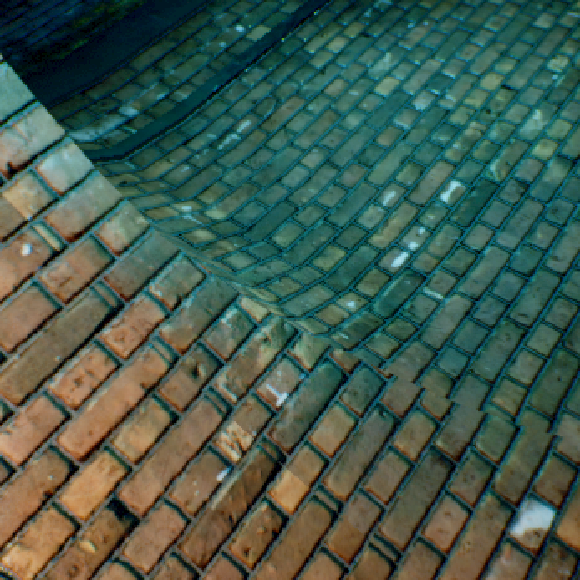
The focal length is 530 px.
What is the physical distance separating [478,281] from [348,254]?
1.53ft

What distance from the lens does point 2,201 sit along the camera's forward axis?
1156 millimetres

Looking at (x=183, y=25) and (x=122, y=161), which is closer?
(x=122, y=161)

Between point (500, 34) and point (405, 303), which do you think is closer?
point (405, 303)

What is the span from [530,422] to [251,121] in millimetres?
1682

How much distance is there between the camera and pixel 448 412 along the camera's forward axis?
1489 mm

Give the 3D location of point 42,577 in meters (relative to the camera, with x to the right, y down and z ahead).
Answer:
(-0.52, 0.61, 1.08)

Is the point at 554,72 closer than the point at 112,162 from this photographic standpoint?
No

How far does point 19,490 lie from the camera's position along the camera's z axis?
1101 millimetres

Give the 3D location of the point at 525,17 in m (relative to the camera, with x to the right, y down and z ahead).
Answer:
(1.17, -1.35, 2.79)

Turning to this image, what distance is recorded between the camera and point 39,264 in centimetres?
119

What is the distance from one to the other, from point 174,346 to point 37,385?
32 centimetres

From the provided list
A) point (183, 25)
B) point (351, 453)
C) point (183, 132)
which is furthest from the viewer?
point (183, 25)

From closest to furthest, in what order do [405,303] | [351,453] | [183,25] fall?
[351,453], [405,303], [183,25]

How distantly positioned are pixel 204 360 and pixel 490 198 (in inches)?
54.2

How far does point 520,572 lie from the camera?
1.32 meters

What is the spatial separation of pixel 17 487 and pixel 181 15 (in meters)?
2.58

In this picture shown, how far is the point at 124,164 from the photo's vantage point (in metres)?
2.22

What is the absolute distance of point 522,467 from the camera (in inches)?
57.1

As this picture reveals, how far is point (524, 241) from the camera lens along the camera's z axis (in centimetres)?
200

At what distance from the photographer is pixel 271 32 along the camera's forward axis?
277cm

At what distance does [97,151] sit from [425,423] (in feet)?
5.45

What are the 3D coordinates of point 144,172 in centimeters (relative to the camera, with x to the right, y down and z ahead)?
(-60, -47, 220)
